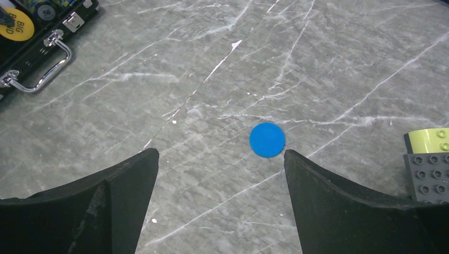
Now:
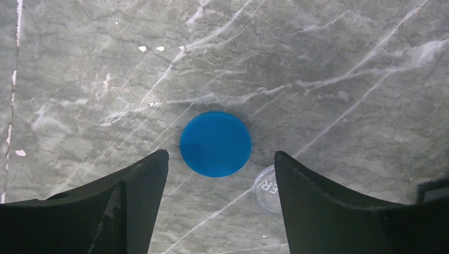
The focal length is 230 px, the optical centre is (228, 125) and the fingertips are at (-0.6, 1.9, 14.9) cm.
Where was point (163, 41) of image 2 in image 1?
[257, 92]
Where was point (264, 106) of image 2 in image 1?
[293, 127]
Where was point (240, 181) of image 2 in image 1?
[274, 165]
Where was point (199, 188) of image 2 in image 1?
[250, 164]
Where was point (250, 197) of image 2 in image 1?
[277, 179]
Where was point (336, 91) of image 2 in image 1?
[327, 128]
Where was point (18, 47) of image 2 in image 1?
[203, 83]
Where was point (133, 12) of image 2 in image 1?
[249, 81]
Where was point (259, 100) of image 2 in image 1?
[291, 124]
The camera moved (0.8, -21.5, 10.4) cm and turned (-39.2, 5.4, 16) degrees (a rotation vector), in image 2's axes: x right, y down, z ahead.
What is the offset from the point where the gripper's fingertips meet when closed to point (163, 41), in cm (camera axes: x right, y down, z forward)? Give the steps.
In image 1: (257, 92)
Lens distortion: small
Corrected for the turn = (257, 92) rotated by (39.2, -5.4, -16) degrees = (198, -129)
Disparity in y = -129 - 41 = -170 px
Pixels from centre = -129 - 125 = -254 px
Depth = (focal length * move down - pixels from centre * move ahead) / disparity = (230 * (-21.5) - (-254) * 10.4) / (-170) = (-4945 - (-2641.6)) / (-170) = -2303.4 / (-170) = 13.5 cm
Right of the camera = (x - centre x) * depth / focal length = (163 - 228) * 13.5 / 230 = -3.8 cm
Down from the camera = (y - centre y) * depth / focal length = (41 - 125) * 13.5 / 230 = -4.9 cm
Offset = (right, down, depth) - fingertips = (-3.8, -4.9, 13.5) - (-0.6, 1.9, 14.9) = (-3.2, -6.8, -1.4) cm
Between the fingers? no
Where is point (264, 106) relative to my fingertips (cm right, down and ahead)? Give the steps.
In image 1: (293, 127)
Lens distortion: small
Corrected for the turn = (293, 127) rotated by (39.2, -5.4, -16) degrees = (256, -78)
Disparity in y = -78 - 106 = -184 px
Pixels from centre = -78 - 125 = -203 px
Depth = (focal length * move down - pixels from centre * move ahead) / disparity = (230 * (-21.5) - (-203) * 10.4) / (-184) = (-4945 - (-2111.2)) / (-184) = -2833.8 / (-184) = 15.4 cm
Right of the camera = (x - centre x) * depth / focal length = (264 - 228) * 15.4 / 230 = 2.4 cm
Down from the camera = (y - centre y) * depth / focal length = (106 - 125) * 15.4 / 230 = -1.3 cm
Offset = (right, down, depth) - fingertips = (2.4, -1.3, 15.4) - (-0.6, 1.9, 14.9) = (3.0, -3.2, 0.5) cm
Between the fingers? no
